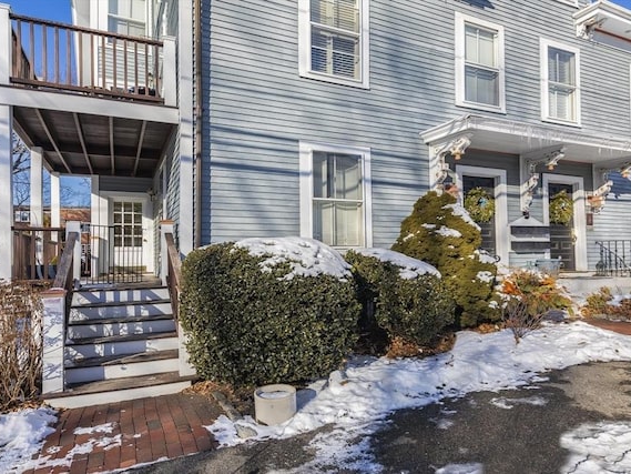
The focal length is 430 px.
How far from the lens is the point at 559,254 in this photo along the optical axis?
378 inches

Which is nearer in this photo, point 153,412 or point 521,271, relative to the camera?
point 153,412

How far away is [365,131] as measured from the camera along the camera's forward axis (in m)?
7.46

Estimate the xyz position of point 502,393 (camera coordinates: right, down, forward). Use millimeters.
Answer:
(1855, 1547, 4164)

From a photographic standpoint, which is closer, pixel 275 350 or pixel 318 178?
pixel 275 350

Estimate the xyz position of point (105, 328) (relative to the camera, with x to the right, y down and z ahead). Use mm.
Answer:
(-2521, 1095, 5226)

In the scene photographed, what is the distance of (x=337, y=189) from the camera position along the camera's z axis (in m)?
7.26

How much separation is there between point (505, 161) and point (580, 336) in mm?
4243

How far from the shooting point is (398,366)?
483 centimetres

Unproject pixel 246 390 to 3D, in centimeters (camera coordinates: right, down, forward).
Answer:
(-70, 155, 436)

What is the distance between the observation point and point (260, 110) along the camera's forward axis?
22.0 feet

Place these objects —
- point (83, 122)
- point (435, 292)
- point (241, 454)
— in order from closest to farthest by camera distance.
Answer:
point (241, 454) → point (435, 292) → point (83, 122)

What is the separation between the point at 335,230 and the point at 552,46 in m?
6.78

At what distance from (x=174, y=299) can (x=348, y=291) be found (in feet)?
7.96

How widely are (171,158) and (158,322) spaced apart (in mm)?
2878

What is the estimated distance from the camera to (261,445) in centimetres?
325

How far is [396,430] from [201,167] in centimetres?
444

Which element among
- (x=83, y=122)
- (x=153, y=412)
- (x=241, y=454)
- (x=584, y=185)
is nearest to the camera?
(x=241, y=454)

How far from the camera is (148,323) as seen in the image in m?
5.49

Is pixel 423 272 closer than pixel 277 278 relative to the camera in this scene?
No

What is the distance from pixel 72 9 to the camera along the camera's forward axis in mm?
10590

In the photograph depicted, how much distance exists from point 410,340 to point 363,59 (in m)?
4.88

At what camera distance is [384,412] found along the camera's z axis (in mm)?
3812
